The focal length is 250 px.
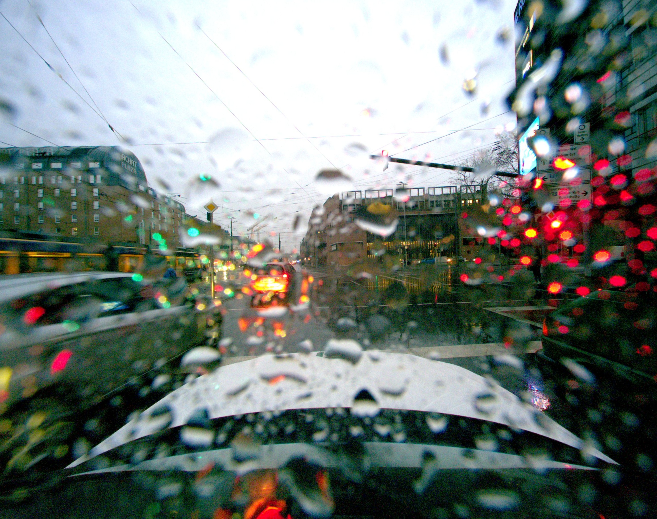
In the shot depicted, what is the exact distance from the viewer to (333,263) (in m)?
72.2

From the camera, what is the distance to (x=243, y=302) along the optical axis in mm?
9249

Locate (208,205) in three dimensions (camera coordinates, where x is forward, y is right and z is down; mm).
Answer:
(10542, -5341, -2224)

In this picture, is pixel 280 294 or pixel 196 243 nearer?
pixel 280 294

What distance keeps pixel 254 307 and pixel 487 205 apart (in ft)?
43.0

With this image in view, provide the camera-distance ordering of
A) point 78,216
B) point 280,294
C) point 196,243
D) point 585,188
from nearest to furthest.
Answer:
1. point 280,294
2. point 196,243
3. point 585,188
4. point 78,216

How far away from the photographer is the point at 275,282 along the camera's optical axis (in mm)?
9522

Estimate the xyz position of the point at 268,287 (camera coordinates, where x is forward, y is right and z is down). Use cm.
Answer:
(949, -248, 112)

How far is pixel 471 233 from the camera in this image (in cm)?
6430

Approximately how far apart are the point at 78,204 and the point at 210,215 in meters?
65.2

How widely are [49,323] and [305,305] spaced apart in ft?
20.5

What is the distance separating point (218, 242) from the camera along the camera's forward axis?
10.8 metres

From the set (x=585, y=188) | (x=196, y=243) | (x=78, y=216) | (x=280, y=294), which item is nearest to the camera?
(x=280, y=294)

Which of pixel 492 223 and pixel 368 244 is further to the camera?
pixel 368 244

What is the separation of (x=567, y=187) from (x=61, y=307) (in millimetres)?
17267

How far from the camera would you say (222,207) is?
420 inches

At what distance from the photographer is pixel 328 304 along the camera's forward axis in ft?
27.1

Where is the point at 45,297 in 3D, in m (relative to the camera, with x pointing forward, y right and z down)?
(2.21, -2.58, 0.35)

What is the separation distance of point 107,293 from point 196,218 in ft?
29.0

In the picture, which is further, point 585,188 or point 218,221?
point 585,188

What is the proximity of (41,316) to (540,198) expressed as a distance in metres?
16.6

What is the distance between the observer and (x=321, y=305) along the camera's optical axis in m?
8.13

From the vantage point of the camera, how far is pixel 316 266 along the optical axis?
7200cm
